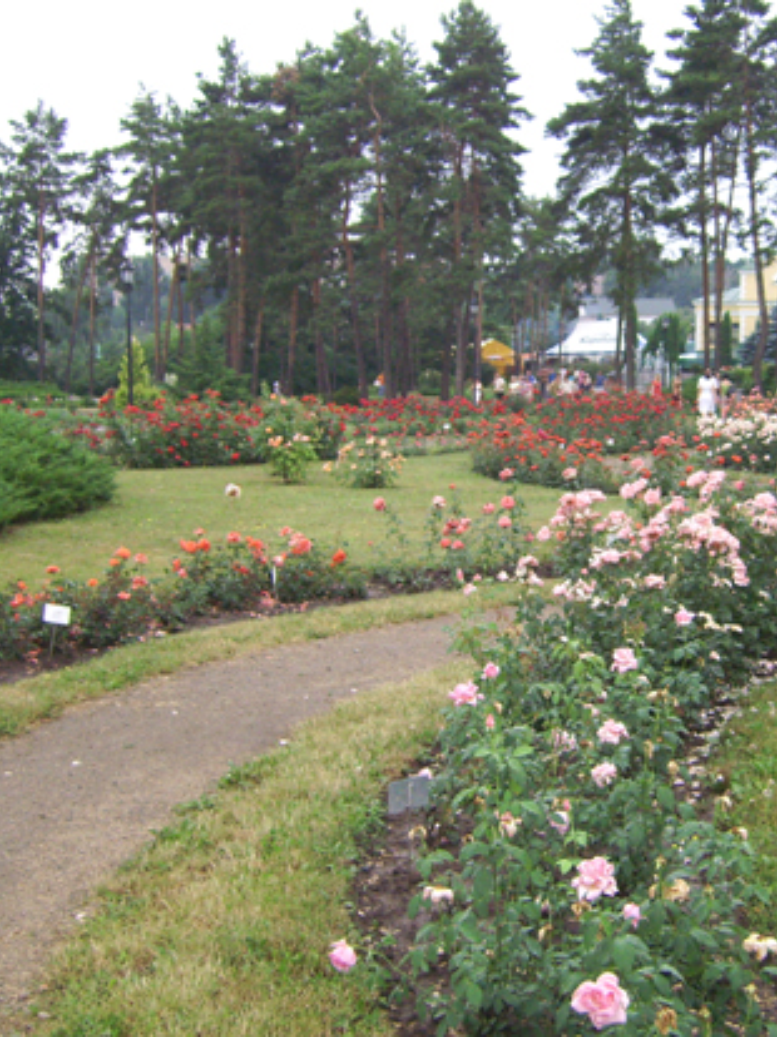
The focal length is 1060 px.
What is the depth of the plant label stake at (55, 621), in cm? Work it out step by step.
Endpoints: (55, 602), (53, 656)
Actual size ~ 27.6 cm
Size in pixels = sqrt((55 - 53)**2 + (656 - 602)**2) = 54 px
Distance = focal length * actual size / size in pixels = 1060 * 27.6 / 54 = 541.8 cm
